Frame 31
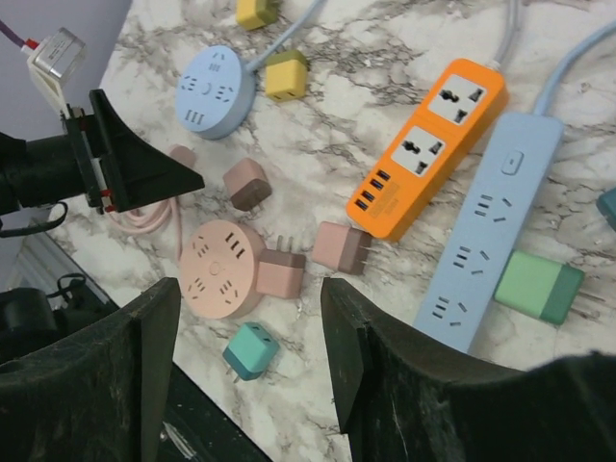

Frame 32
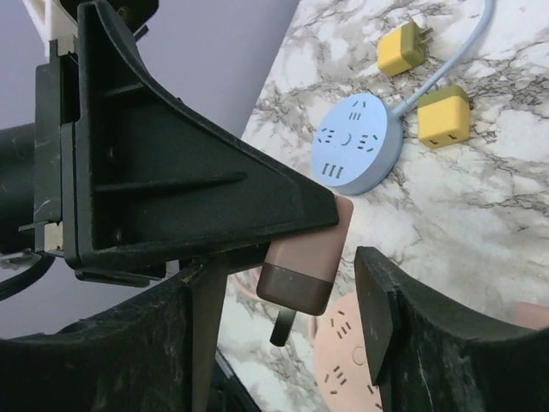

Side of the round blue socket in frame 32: right.
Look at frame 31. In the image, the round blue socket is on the left.
